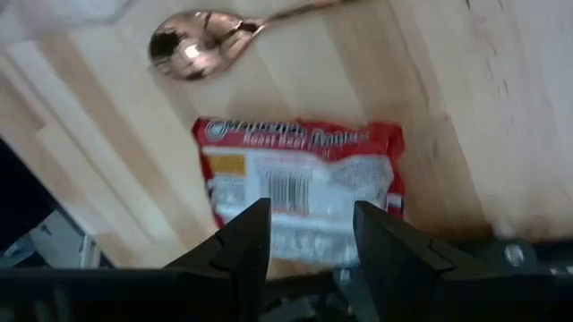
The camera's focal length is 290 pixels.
The range from the camera to point <552, 131> is 6.0 in.
Between point <77, 197> and point <268, 231>, the object deeper in the scene is point <77, 197>.
In camera coordinates, point <112, 265> has a depth of 14.6 in.
